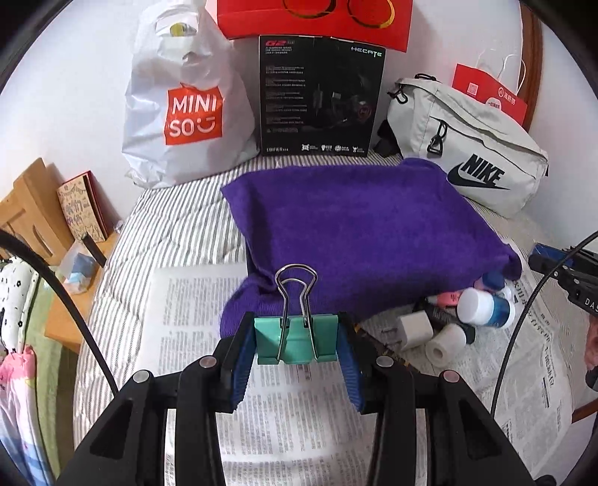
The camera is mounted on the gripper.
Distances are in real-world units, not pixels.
the spot at 253,428 → the spot at 417,235 length: 28.1 cm.
the spot at 438,168 to the spot at 295,401 straight line: 40.3 cm.
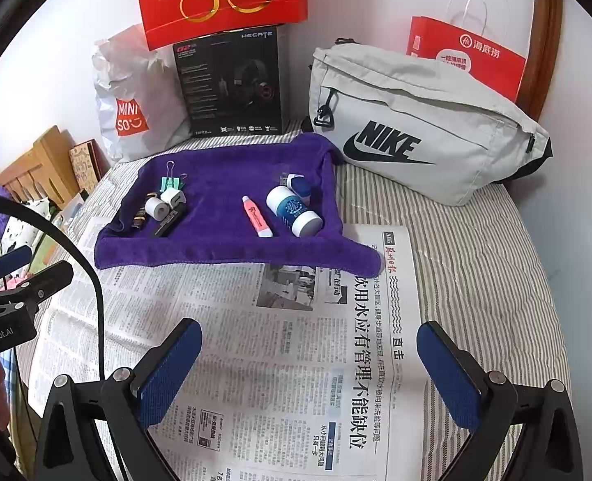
the spot at 465,319 → the spot at 400,162 length: 23.7 cm.
the spot at 334,60 to the spot at 501,176 straight line: 31.0 cm.
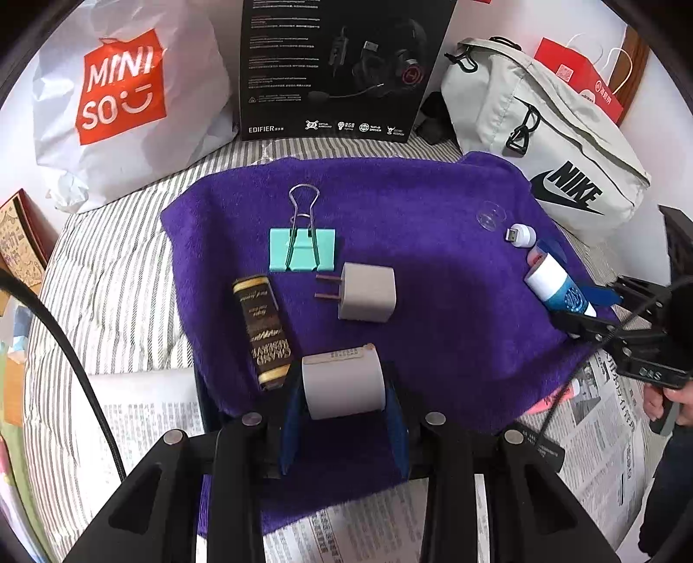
the spot at 483,146 → the spot at 221,319 length: 33.4 cm.
the spot at 208,154 to the spot at 445,392 straight line: 31.3 cm.
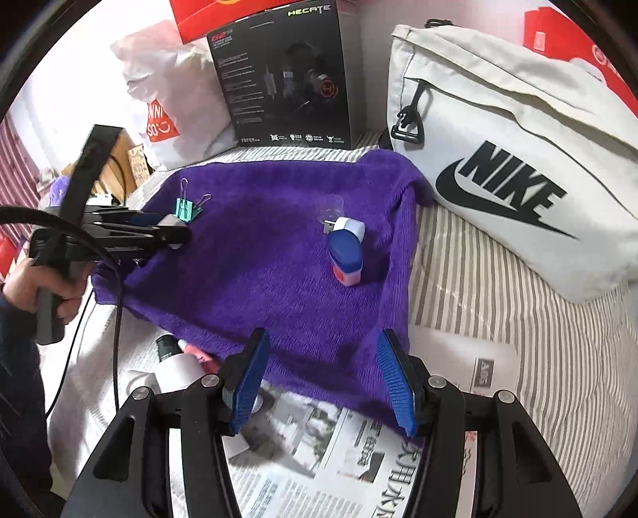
the spot at 186,155 → the spot at 203,356 length: 37.6 cm.
the spot at 277,252 to the spot at 203,208 straight line: 14.2 cm.
